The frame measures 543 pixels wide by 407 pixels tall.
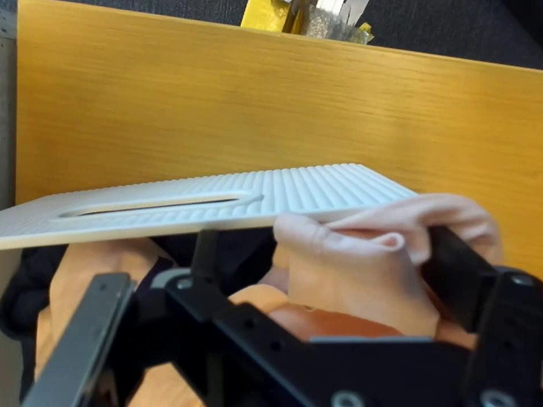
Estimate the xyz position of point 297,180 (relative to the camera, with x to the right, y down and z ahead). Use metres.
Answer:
(0.016, -0.014, 0.263)

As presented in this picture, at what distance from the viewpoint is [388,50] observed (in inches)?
12.23

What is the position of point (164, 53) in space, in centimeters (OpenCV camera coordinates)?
(-8.3, -11.6, 31.7)

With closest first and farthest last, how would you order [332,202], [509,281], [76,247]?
[509,281], [332,202], [76,247]

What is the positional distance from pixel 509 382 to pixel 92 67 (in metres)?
0.336

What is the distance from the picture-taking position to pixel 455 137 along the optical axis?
32.3cm

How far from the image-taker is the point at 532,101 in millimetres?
315

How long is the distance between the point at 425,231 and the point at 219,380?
0.098 meters

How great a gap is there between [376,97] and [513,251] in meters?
0.165

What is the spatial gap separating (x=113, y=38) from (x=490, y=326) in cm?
31.9

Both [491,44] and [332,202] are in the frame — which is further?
[491,44]

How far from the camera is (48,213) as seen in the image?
0.237 meters

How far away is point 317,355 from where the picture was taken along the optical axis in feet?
0.263

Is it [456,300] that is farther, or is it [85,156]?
[85,156]

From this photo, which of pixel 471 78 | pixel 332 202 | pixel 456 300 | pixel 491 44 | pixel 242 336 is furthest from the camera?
pixel 491 44

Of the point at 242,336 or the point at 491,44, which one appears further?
the point at 491,44

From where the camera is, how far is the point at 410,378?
0.086 meters

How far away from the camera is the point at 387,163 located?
32.9cm

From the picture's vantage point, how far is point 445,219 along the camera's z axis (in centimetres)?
16.2

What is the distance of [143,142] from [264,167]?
10.0cm

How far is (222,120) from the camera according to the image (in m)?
0.327

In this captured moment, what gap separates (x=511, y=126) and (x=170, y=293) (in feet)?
1.001

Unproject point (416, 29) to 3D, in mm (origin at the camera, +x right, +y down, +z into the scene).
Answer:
(348, -419, 1020)
